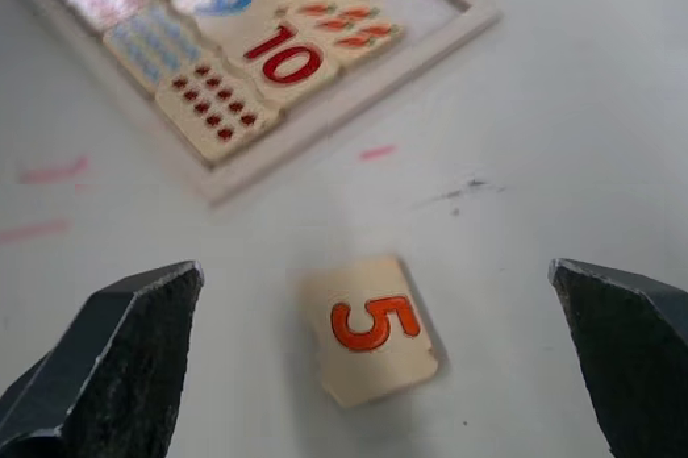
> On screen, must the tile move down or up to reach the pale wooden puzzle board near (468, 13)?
up
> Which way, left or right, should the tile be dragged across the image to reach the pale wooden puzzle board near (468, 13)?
right
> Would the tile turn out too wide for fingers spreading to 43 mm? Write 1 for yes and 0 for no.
0
